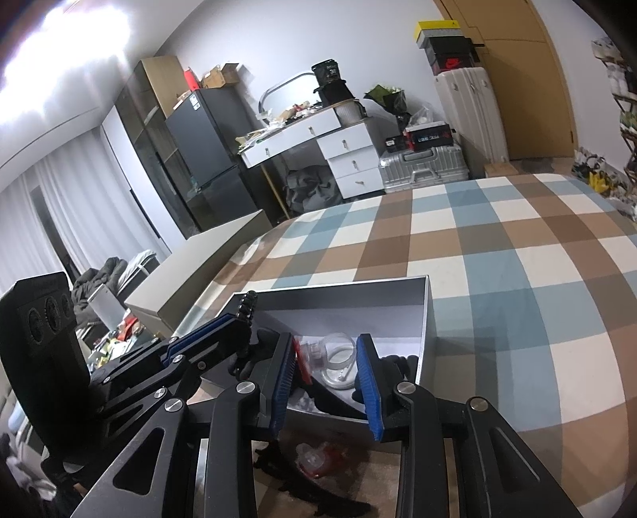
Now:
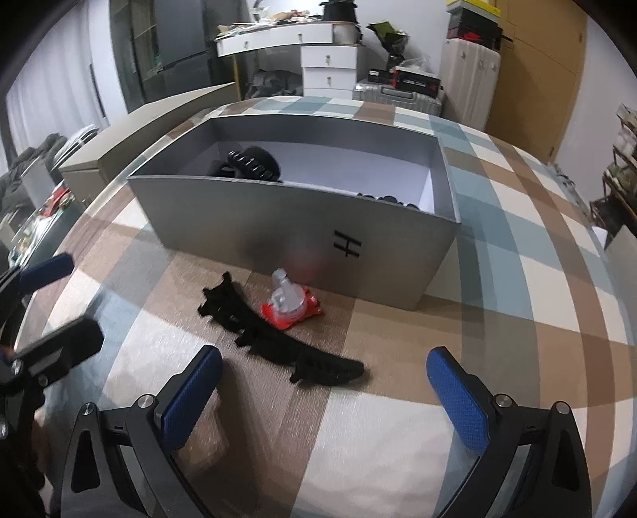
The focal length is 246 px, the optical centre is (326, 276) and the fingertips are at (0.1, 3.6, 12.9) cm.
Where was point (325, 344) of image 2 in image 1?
[345, 488]
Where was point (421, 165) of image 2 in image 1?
[416, 304]
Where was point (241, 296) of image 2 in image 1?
[284, 455]
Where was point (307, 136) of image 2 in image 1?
[322, 302]
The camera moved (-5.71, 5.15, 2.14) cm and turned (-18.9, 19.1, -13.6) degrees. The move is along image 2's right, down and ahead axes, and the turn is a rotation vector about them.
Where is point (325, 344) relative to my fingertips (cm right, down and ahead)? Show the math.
Match in image 1: (345, 488)
Lens distortion: noticeable, but triangulation still works here
With the camera's turn undone = (345, 488) rotated by (18.9, -19.1, 13.6) degrees = (230, 372)
Parallax in x = 230 - 325 = -95 px
Pixels from centre = 230 - 326 = -96 px
Depth = (focal length * move right - pixels from centre * move ahead) / parallax = (246 * (-5.71) - (-96) * 2.14) / (-95) = (-1404.66 - (-205.44)) / (-95) = -1199.22 / (-95) = 12.6 cm
Right of the camera = (x - centre x) * depth / focal length = (325 - 326) * 12.6 / 246 = -0.1 cm
Down from the camera = (y - centre y) * depth / focal length = (344 - 276) * 12.6 / 246 = 3.5 cm
From the fingertips = (right, down, depth) - fingertips = (-0.1, 3.5, 12.6) - (0.1, 3.6, 12.9) = (-0.2, -0.1, -0.3) cm
Is that point where the fingertips would close? yes
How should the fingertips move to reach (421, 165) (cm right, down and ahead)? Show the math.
Match in image 1: (416, 304)
Lens distortion: too large to triangulate
Depth by eye ~ 15.2 cm
Right of the camera ~ 6.7 cm
Down from the camera ~ -7.9 cm
From the fingertips = (right, down, depth) - fingertips = (6.7, -7.9, 15.2) - (0.1, 3.6, 12.9) = (6.6, -11.5, 2.3) cm
Is that point where the fingertips would close? no
